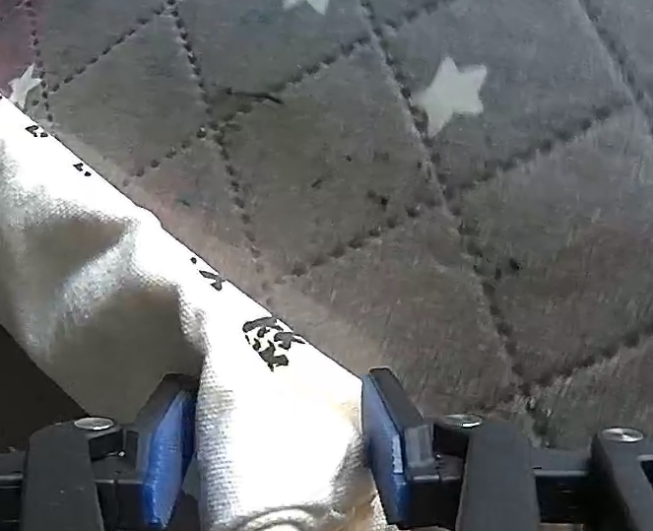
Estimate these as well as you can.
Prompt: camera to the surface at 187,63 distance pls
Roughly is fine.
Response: The surface at 187,63 sits about 8 inches away.

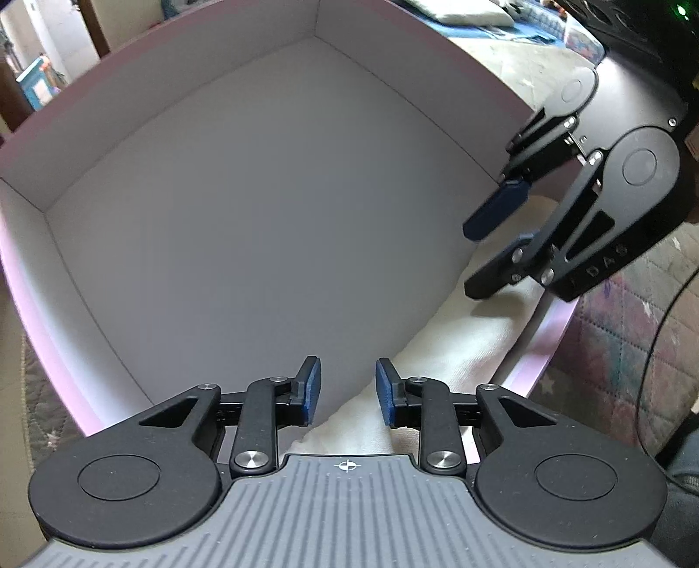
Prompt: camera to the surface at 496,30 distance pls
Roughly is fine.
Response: The surface at 496,30 sits about 54 inches away.

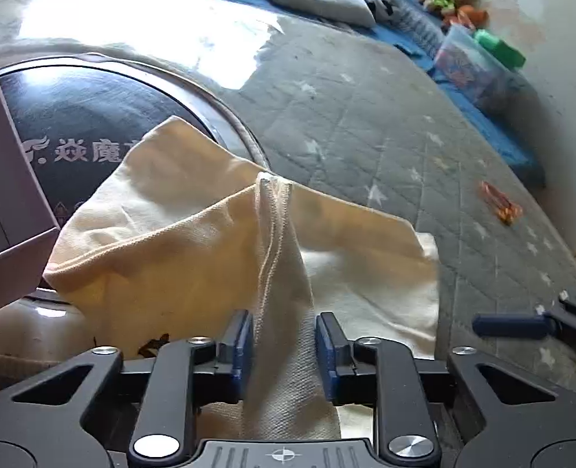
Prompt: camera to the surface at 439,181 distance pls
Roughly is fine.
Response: The surface at 439,181 sits about 18 inches away.

